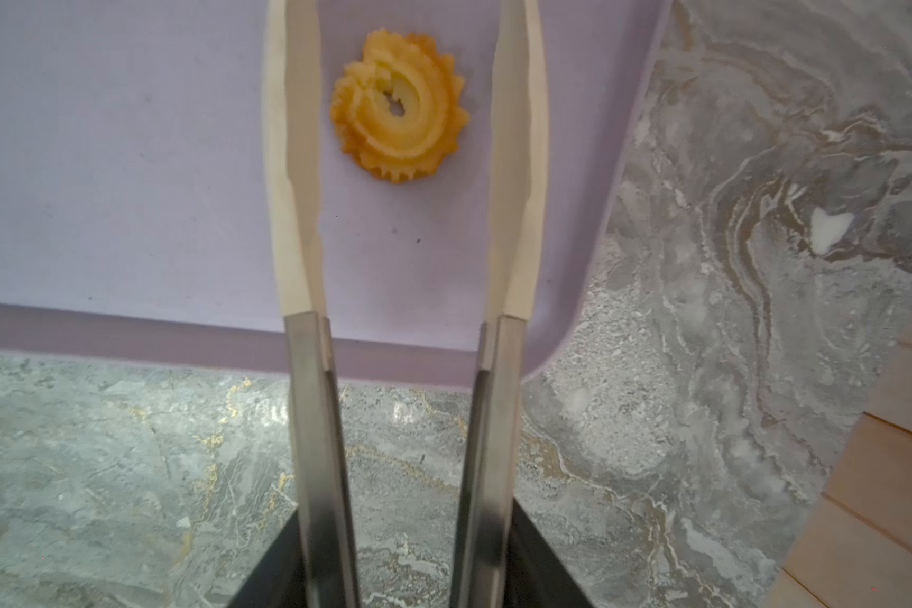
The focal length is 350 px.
1. In the picture from the camera on the wrist, what's the up/down difference between the lilac tray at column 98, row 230 and the gripper's direction line? Answer in a sentence.
In the wrist camera image, the vertical offset of the lilac tray from the gripper's pointing line is 5.9 cm up.
2. Before grasping the lilac tray, should you move the gripper right?
Nope
3. tool tip to the yellow swirl cookie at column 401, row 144, distance please
Answer in a sentence.
The gap between the jaw tips and the yellow swirl cookie is about 10.3 cm.
4. How far ahead along the tool axis is the lilac tray from the TCP? Answer in a sentence.
The axial distance from the jaws to the lilac tray is 5.2 cm.
